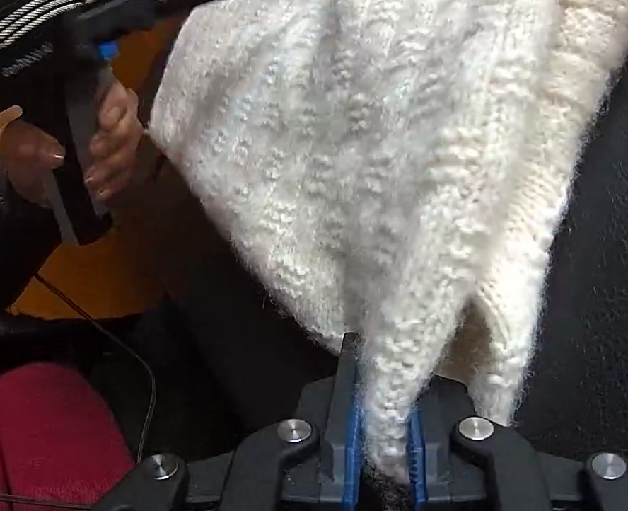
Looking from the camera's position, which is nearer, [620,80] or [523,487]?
[523,487]

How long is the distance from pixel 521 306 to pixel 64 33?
0.682ft

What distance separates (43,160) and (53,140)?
0.01 metres

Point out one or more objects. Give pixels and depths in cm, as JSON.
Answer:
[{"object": "cream knitted sweater", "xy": [393, 101], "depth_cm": 12.2}]

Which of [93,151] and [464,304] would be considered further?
[93,151]

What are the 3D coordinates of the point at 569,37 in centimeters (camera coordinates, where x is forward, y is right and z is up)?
(9.3, 6.8, 6.0)

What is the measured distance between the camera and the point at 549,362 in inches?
4.27

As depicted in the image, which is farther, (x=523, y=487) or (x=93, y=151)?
(x=93, y=151)

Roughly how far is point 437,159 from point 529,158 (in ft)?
0.09

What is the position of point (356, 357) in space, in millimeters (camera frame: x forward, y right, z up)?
(102, 10, -24)

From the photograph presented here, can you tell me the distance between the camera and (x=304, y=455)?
75 millimetres

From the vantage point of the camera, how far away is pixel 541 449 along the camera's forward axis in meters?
0.10

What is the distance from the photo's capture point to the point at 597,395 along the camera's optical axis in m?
0.09

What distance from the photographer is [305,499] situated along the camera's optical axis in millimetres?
66

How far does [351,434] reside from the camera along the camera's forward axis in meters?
0.08

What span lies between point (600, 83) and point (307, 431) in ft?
0.39

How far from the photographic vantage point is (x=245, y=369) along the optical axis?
24.5 cm

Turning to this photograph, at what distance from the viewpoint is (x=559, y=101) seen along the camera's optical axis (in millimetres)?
98
